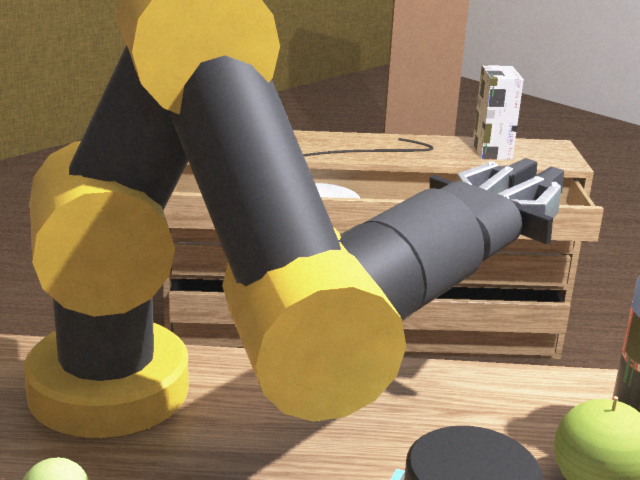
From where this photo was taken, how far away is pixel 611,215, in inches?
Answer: around 110.4 inches
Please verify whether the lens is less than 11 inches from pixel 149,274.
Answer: no
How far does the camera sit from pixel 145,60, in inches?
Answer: around 23.0 inches
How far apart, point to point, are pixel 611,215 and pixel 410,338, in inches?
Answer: around 41.2 inches
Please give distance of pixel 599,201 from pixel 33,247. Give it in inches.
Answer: around 98.2 inches
